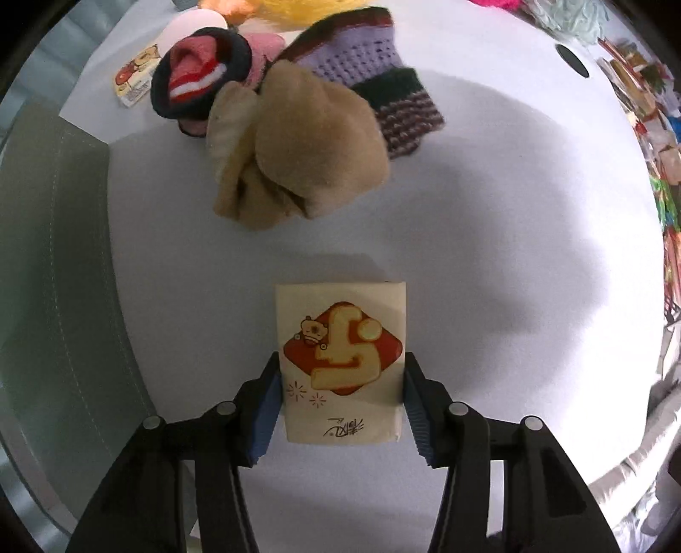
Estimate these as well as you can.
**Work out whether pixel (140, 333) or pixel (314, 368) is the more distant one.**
Pixel (140, 333)

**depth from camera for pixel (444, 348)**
Around 12.8 cm

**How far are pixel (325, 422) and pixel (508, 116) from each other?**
Around 21.0 cm

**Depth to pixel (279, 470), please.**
Around 13.2 cm

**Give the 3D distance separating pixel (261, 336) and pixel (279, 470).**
Around 8.8 cm

